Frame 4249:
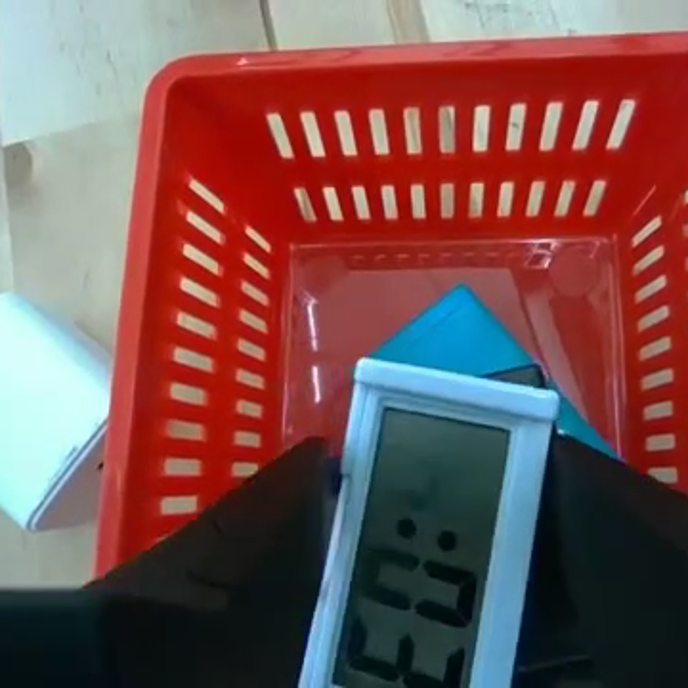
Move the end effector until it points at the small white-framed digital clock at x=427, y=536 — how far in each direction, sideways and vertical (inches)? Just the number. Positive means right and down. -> -0.1, 0.4
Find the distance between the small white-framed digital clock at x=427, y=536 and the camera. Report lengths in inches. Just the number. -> 4.0
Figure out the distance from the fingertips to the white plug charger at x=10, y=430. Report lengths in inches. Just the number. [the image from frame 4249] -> 3.7
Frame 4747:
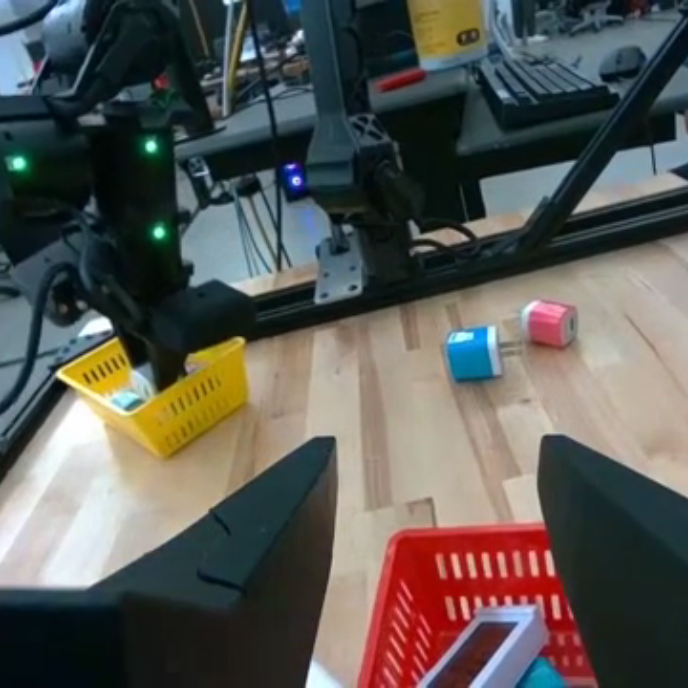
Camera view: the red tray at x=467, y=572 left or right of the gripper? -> right
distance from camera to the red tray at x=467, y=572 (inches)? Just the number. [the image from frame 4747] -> 11.0
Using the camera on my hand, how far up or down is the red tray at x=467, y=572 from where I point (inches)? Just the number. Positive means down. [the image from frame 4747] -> 5.3
